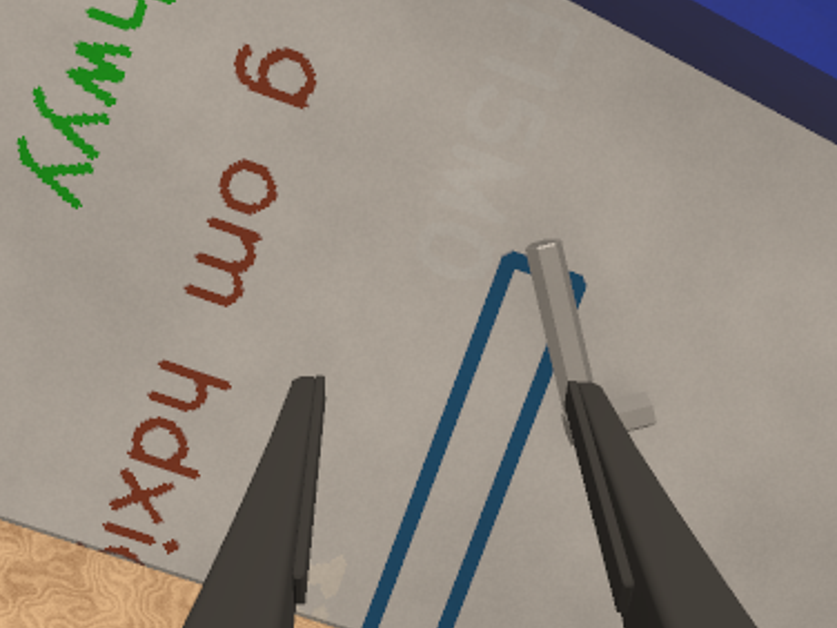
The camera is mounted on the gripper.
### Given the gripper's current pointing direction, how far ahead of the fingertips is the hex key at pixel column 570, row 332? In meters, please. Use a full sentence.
Along the tool axis, the hex key at pixel column 570, row 332 sits beyond the tool tip by 0.023m.

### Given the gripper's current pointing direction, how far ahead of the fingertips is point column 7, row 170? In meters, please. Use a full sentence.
Along the tool axis, point column 7, row 170 sits beyond the tool tip by 0.035m.

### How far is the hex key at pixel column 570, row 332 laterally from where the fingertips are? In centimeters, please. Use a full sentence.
The left-right offset of the hex key at pixel column 570, row 332 with respect to the end effector is 2.5cm right.

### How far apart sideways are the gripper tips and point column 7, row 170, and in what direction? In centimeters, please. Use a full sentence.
Centering the tool tip on point column 7, row 170 calls for a sideways translation of 7.9cm left.

